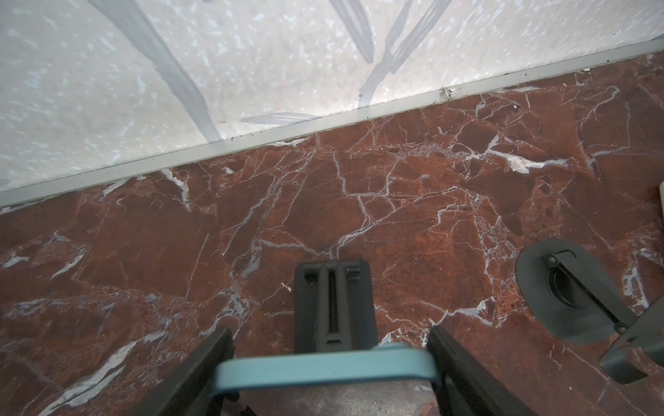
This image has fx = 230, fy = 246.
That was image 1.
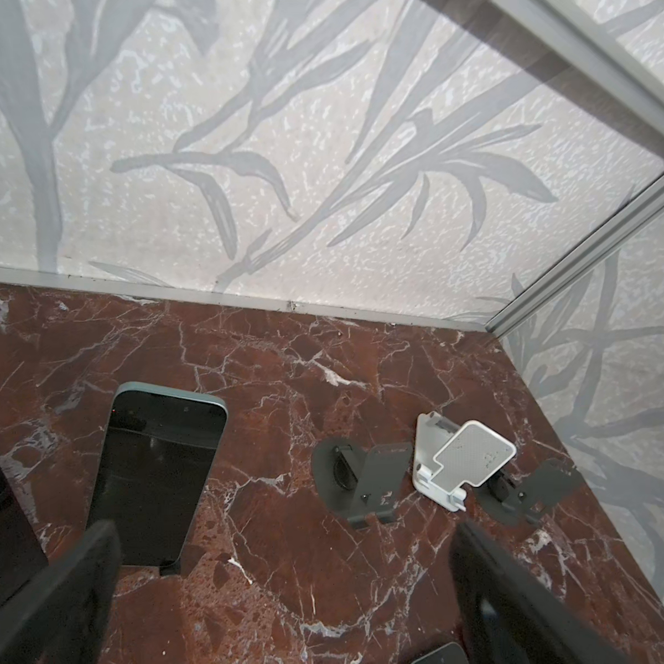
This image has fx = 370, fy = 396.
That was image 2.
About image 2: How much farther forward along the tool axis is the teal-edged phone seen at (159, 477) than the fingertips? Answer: 121 mm
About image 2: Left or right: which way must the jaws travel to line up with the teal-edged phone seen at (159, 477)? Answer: left
